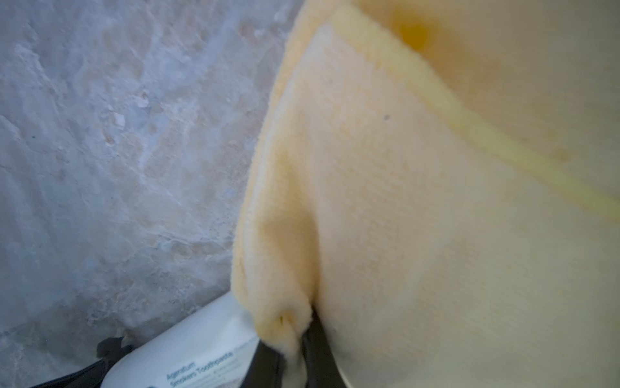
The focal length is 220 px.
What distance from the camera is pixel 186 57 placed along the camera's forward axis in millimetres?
90

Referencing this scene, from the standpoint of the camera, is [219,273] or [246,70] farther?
[219,273]

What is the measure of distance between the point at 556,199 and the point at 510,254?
0.02 meters

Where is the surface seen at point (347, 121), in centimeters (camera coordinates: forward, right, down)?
(6.6, 1.5, -2.1)

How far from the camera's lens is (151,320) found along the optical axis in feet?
0.46

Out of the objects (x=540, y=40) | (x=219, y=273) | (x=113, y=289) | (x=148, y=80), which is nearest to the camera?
(x=540, y=40)

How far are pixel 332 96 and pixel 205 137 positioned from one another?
6.1 centimetres

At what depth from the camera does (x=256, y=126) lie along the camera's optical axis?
0.09 metres

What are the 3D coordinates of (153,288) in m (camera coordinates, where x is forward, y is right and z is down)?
(0.132, -0.089, 0.053)

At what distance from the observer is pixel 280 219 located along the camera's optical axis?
0.256ft

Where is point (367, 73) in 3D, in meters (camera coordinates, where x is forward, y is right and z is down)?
(0.063, 0.020, -0.032)

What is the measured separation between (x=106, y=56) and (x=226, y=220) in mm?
87

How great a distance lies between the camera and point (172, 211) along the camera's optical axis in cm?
11.3

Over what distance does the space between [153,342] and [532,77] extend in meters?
0.20

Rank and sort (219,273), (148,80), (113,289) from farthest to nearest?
(113,289), (219,273), (148,80)

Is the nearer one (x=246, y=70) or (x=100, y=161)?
(x=246, y=70)

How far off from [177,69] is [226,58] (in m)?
0.02

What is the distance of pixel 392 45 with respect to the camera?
61mm

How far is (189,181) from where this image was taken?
4.17 inches

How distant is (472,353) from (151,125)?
16.3 cm

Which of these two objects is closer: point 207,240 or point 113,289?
point 207,240

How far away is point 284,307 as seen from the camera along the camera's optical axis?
0.240 ft

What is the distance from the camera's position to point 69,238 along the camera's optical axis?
135 mm
